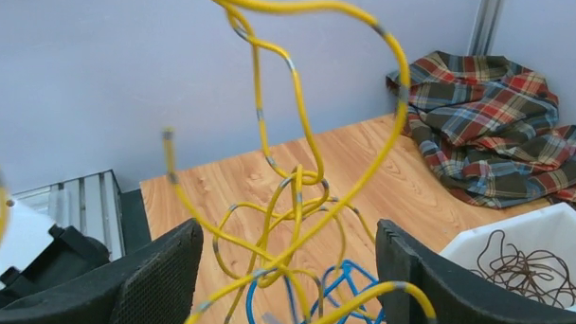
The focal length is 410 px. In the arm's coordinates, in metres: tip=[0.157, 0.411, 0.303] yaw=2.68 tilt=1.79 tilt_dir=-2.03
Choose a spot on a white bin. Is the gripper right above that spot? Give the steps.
White bin: pixel (562, 222)
Spot straight below the gripper: below the image
Error right in the image ≈ 0.292 m
Error up in the image ≈ 0.229 m
Image right, in the arm's axes = (cos(yaw), sin(yaw)) = (cos(2.68), sin(2.68)) = (-0.895, 0.445)
Image up, in the arm's axes = (-sin(yaw), cos(yaw)) = (-0.445, -0.895)
Move = error right * image right + error up * image up = 0.292 * (-0.895, 0.445) + 0.229 * (-0.445, -0.895) = (-0.363, -0.075) m
Target = tip + move = (0.157, 0.411) + (-0.363, -0.075) = (-0.206, 0.336) m
Distance to move = sqrt((-0.363)^2 + (-0.075)^2) = 0.371 m
Lined up (within 0.02 m)? 0.371 >= 0.02, so no
